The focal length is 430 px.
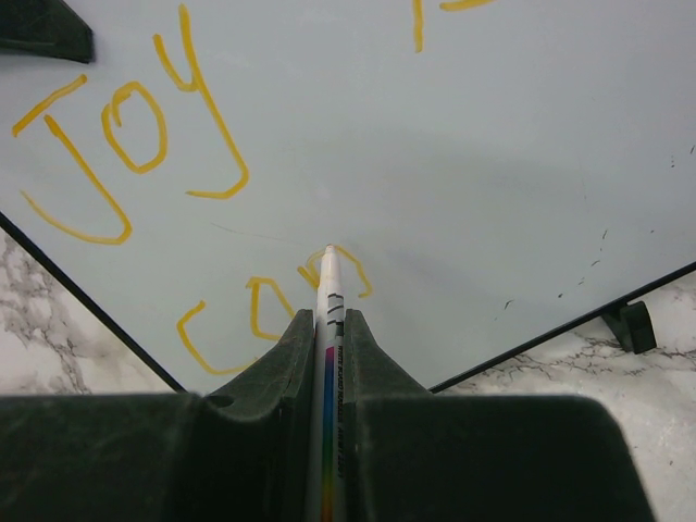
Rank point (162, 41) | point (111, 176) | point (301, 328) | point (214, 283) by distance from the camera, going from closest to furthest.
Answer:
1. point (301, 328)
2. point (162, 41)
3. point (111, 176)
4. point (214, 283)

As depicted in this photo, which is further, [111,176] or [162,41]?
[111,176]

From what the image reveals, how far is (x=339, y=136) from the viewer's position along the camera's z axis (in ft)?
0.624

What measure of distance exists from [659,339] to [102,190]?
1.058 ft

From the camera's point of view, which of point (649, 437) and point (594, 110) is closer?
point (594, 110)

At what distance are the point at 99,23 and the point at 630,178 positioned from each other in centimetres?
24.8

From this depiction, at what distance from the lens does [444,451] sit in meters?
0.032

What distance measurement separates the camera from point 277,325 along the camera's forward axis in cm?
23.9

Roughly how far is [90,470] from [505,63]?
20.1 centimetres

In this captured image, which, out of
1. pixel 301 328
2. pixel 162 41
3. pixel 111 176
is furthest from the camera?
pixel 111 176

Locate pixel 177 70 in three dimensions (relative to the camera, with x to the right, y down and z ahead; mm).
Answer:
(-71, -79, 173)

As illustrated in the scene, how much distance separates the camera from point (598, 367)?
10.52 inches

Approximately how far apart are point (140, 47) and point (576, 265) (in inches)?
9.32

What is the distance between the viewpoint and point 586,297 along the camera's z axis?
9.76 inches

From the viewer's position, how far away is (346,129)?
0.621 ft

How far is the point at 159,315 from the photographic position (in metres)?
0.230

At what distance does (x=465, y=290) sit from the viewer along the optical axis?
0.780ft

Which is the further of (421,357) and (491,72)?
(421,357)

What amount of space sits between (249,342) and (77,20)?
16.7 centimetres

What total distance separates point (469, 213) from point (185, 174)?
0.450 ft

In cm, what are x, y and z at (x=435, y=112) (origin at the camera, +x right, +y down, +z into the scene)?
(3.8, -6.7, 18.9)

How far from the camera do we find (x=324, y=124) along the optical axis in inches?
7.38

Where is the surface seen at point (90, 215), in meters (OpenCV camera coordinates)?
(-0.123, -0.023, 0.200)
